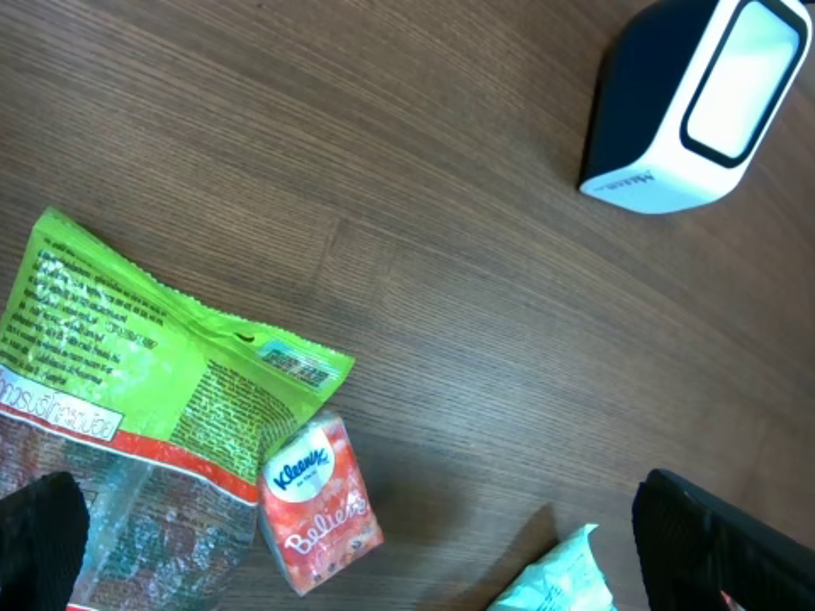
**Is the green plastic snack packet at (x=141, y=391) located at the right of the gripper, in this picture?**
No.

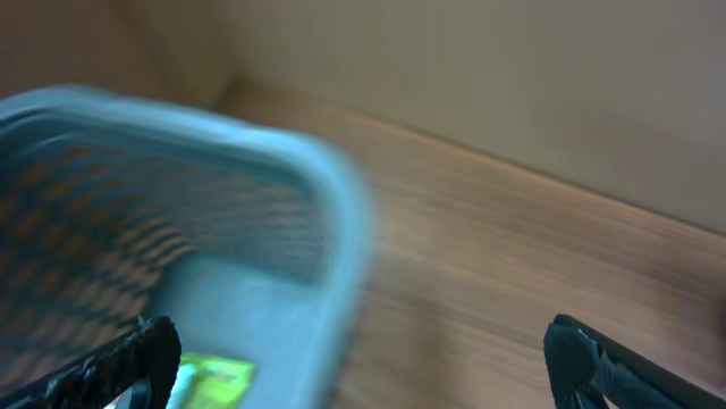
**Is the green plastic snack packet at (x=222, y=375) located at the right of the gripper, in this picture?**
No.

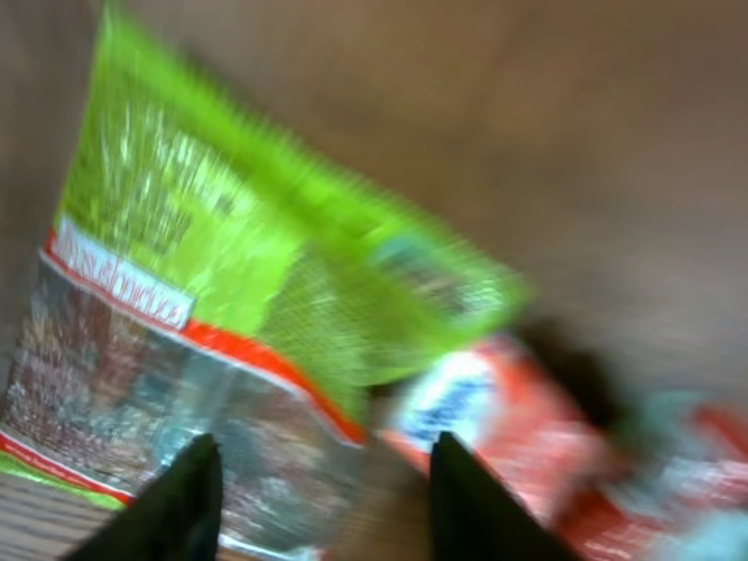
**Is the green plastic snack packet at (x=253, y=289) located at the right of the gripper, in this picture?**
No.

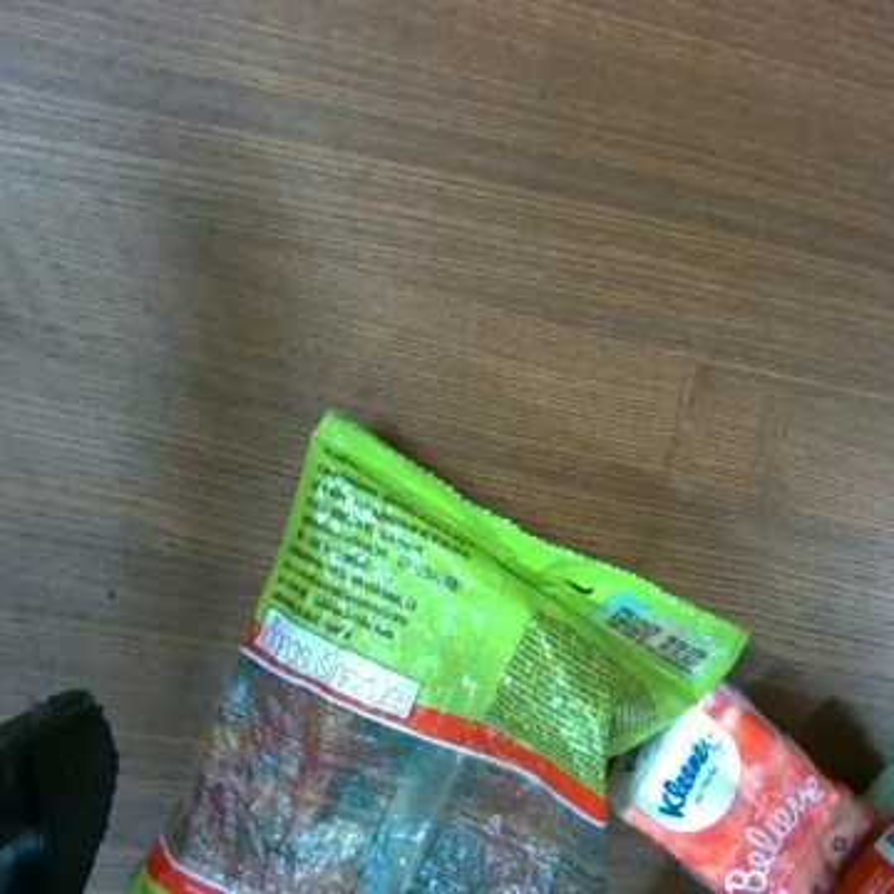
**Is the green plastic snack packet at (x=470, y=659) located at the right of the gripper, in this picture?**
No.

